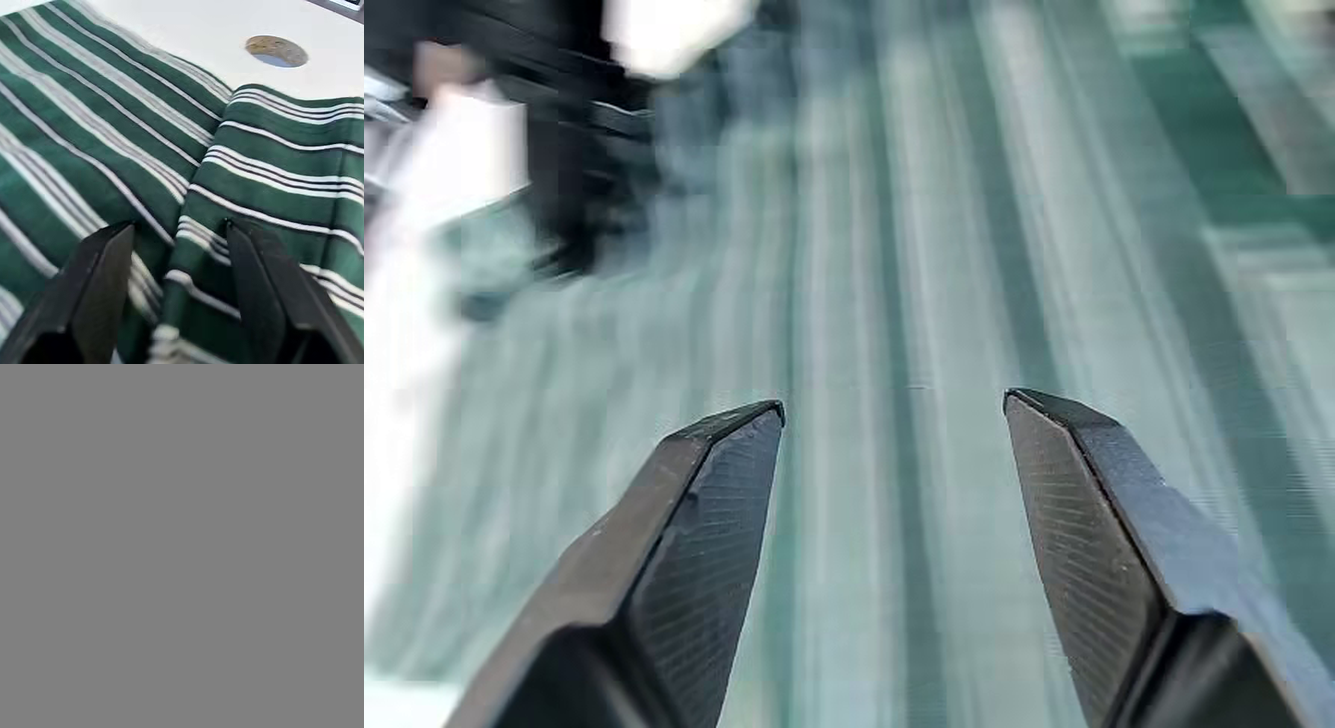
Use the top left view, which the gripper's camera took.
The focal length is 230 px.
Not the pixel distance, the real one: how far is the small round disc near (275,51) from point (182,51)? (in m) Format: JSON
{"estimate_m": 0.089}
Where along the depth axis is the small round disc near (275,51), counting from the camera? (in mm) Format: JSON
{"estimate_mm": 213}
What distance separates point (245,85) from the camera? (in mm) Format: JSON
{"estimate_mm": 164}
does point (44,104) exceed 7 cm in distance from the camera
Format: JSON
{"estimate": true}
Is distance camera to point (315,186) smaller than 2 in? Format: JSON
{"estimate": false}
